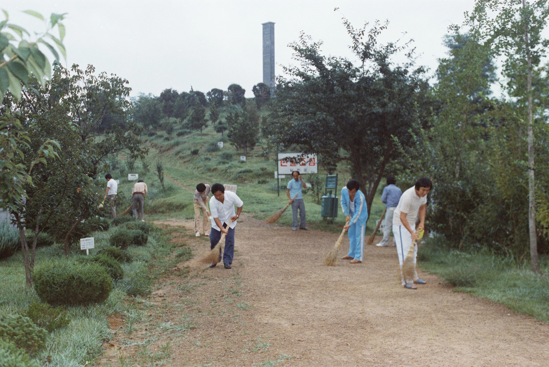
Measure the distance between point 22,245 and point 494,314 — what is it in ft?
22.3

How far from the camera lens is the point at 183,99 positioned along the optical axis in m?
69.9

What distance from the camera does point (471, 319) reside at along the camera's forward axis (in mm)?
5688

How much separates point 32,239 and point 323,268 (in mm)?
6866

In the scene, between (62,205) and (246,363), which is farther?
(62,205)

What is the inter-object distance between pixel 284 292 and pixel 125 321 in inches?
100

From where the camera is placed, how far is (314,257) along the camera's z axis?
1041 centimetres

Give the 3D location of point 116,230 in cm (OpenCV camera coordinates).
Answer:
(-426, 126, 1232)

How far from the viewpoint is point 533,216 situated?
755 cm

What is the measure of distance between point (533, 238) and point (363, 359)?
4659 millimetres

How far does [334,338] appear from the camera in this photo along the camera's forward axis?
5082 mm

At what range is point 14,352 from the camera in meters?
3.58

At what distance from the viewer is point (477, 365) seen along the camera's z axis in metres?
4.23

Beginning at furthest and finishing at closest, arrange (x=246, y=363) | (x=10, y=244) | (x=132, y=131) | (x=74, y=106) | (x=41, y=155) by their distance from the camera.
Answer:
(x=132, y=131) → (x=74, y=106) → (x=10, y=244) → (x=41, y=155) → (x=246, y=363)

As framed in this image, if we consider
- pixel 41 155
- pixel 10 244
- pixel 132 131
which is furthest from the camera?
pixel 132 131

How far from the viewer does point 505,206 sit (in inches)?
343

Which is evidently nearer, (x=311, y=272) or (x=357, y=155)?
(x=311, y=272)

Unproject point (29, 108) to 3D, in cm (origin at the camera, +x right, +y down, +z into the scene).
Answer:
(-523, -160, 973)

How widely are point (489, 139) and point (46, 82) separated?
32.6 ft

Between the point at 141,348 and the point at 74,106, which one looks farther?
the point at 74,106

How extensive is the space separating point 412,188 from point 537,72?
9.80 ft

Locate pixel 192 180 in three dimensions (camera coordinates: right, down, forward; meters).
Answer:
(-6.33, -0.25, 35.12)

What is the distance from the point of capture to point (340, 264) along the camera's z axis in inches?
375
